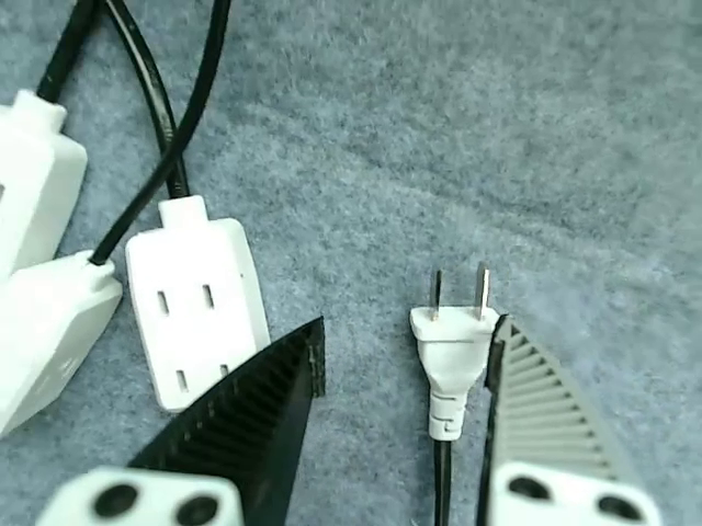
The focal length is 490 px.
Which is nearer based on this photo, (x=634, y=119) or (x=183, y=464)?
(x=183, y=464)

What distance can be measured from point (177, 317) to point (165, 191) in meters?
0.04

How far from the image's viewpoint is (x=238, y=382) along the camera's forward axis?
0.336 feet

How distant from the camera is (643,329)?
137 mm

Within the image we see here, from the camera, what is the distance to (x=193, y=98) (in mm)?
120

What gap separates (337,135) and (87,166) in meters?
0.07

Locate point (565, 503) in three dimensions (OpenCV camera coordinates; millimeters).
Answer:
(31, 34, 71)

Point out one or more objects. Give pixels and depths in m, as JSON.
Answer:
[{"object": "plug", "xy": [452, 347], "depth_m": 0.137}]

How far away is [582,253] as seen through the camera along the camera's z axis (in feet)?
0.44

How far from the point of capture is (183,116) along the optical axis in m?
0.13

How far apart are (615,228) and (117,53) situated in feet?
0.45

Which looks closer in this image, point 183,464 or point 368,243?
point 183,464

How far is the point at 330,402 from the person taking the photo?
0.493ft

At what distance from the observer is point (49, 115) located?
0.13 metres

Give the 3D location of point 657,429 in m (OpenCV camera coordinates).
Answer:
(0.089, 0.048, 0.144)

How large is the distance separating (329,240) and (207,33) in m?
0.06

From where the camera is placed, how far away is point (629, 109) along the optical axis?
0.403 ft
